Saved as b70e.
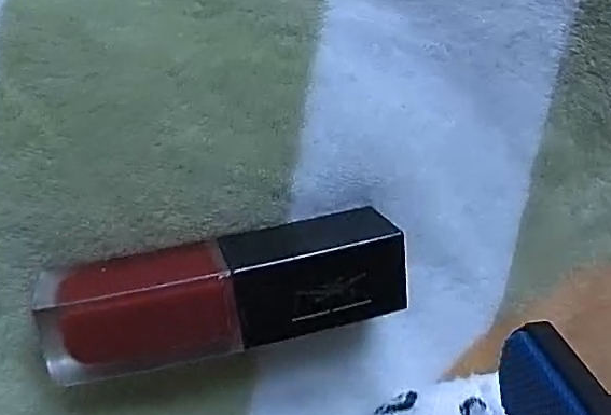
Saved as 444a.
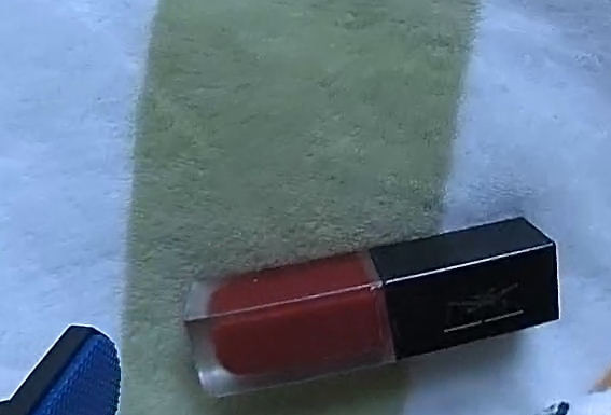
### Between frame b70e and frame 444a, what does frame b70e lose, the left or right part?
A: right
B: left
B

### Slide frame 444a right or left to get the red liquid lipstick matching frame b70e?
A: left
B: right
A

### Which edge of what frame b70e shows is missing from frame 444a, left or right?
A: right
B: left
A

